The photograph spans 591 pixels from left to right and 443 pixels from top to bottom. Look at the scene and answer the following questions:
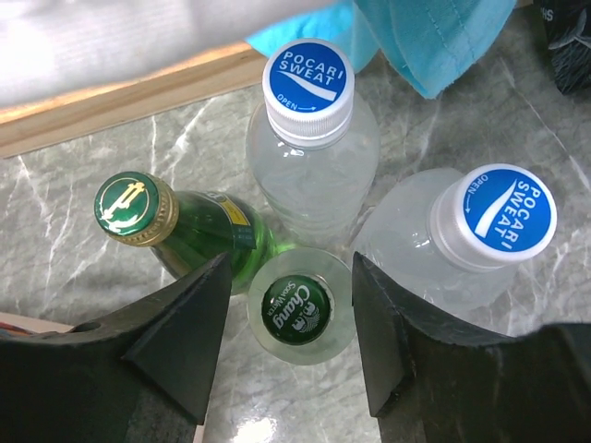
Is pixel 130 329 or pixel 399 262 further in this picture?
pixel 399 262

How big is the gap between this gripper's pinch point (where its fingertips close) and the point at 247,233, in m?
0.070

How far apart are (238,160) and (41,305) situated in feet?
0.712

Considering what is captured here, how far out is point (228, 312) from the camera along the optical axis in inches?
12.10

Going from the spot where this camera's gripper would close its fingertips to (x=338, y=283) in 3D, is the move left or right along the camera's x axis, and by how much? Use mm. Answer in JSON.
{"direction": "right", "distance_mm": 23}

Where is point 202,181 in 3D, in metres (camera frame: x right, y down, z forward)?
(-0.091, -0.035, 0.332)

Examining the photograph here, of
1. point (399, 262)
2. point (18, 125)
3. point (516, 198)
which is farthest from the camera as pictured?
point (18, 125)

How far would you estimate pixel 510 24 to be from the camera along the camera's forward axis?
344mm

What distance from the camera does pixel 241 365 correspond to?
0.298m

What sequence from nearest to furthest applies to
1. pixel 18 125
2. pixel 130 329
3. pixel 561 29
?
1. pixel 130 329
2. pixel 561 29
3. pixel 18 125

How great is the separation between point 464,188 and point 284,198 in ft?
0.273

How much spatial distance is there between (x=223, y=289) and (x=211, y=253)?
52mm

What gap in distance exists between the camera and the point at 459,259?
0.114 meters

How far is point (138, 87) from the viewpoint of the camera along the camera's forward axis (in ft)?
0.999

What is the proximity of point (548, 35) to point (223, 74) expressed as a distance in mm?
269

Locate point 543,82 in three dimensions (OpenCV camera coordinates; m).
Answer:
(0.221, -0.126, 0.330)

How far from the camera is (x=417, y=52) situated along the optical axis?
107mm

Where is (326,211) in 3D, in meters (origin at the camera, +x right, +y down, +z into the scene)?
(0.011, -0.004, 0.175)

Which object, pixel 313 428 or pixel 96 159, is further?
pixel 96 159

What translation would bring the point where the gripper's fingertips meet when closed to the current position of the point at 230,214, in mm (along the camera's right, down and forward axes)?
(-34, -21, 50)

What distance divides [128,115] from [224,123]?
90 mm

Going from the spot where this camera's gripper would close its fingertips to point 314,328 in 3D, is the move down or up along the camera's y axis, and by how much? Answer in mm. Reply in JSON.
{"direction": "down", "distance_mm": 22}

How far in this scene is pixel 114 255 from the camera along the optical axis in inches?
12.72

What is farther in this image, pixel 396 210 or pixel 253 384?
pixel 253 384

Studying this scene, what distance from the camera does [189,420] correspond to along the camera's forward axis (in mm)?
98

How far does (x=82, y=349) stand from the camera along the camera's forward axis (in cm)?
5.3

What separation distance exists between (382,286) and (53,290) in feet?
1.078
